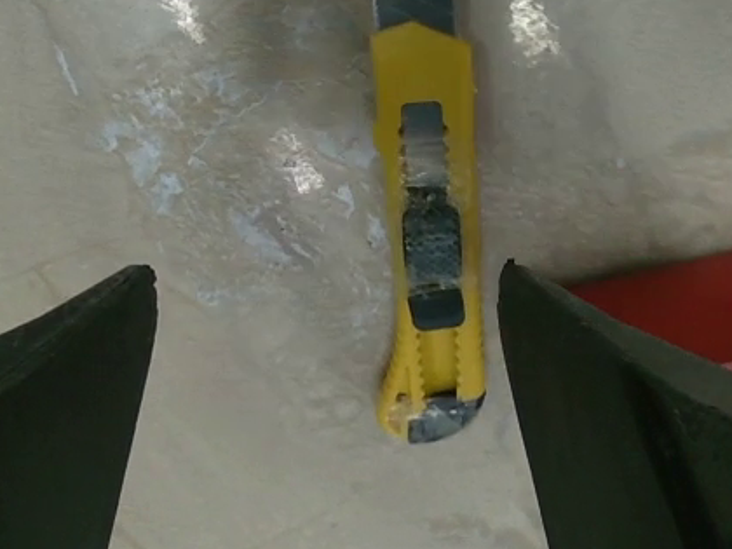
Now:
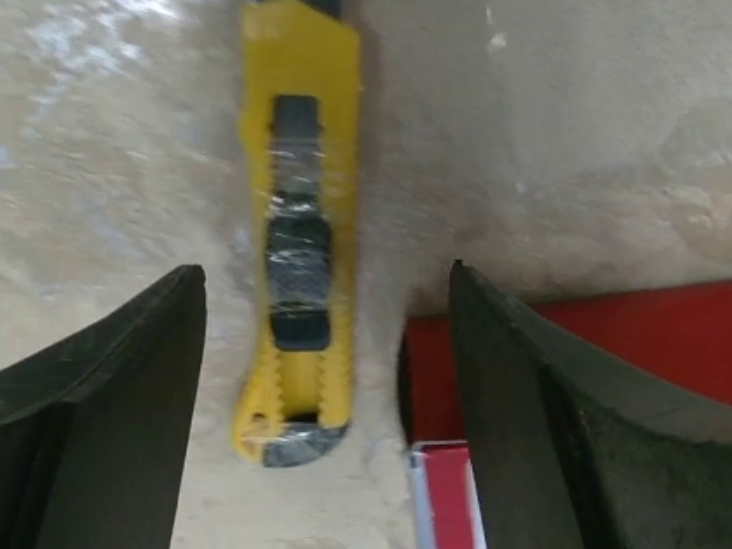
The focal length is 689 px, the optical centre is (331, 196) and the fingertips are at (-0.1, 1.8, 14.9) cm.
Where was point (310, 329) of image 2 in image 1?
[446, 307]
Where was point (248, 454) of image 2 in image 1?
[394, 432]
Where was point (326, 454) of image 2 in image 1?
[465, 427]
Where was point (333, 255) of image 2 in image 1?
[462, 238]
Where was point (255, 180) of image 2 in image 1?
[390, 179]
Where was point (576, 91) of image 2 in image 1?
[661, 72]
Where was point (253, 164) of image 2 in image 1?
[388, 165]
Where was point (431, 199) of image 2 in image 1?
[541, 182]
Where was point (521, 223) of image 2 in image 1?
[624, 196]
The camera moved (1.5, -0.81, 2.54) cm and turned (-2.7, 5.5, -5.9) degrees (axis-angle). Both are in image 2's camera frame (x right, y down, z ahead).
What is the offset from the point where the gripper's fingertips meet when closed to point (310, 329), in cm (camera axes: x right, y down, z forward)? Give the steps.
Match in image 1: (446, 307)
Lens distortion: small
Corrected for the turn = (446, 307) rotated by (2.7, -5.5, 5.9) degrees = (368, 281)
Disparity in x = 368 - 310 = 58 px
Pixels from centre = 368 - 331 = 37 px
Depth = (focal length * move right - pixels from centre * move ahead) / disparity = (689 * 1.5 - 37 * 2.54) / 58 = (1033.5 - 93.98) / 58 = 939.52 / 58 = 16.2 cm
Right of the camera = (x - centre x) * depth / focal length = (310 - 331) * 16.2 / 689 = -0.5 cm
Down from the camera = (y - centre y) * depth / focal length = (329 - 196) * 16.2 / 689 = 3.1 cm
From the fingertips = (right, down, depth) - fingertips = (-0.5, 3.1, 16.2) - (-0.1, 1.8, 14.9) = (-0.4, 1.3, 1.3) cm
Between the fingers? maybe
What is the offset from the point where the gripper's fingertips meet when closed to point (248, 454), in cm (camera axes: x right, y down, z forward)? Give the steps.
Match in image 1: (394, 432)
Lens distortion: small
Corrected for the turn = (394, 432) rotated by (2.7, -5.5, 5.9) degrees = (305, 398)
Disparity in x = 305 - 248 = 57 px
Pixels from centre = 305 - 331 = -26 px
Depth = (focal length * move right - pixels from centre * move ahead) / disparity = (689 * 1.5 - (-26) * 2.54) / 57 = (1033.5 - (-66.04)) / 57 = 1099.54 / 57 = 19.3 cm
Right of the camera = (x - centre x) * depth / focal length = (248 - 331) * 19.3 / 689 = -2.3 cm
Down from the camera = (y - centre y) * depth / focal length = (454 - 196) * 19.3 / 689 = 7.2 cm
From the fingertips = (right, down, depth) - fingertips = (-2.3, 7.2, 19.3) - (-0.1, 1.8, 14.9) = (-2.2, 5.4, 4.4) cm
Between the fingers? no
